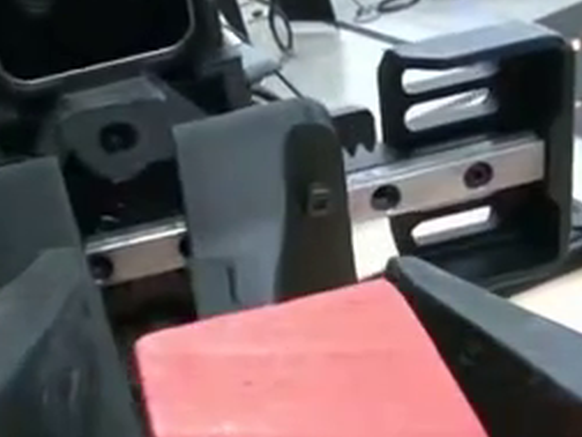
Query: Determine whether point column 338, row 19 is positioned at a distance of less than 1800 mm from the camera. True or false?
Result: False
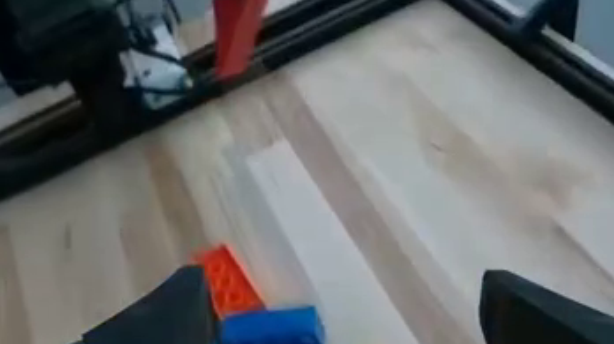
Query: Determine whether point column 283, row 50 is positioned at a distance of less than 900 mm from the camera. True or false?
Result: True
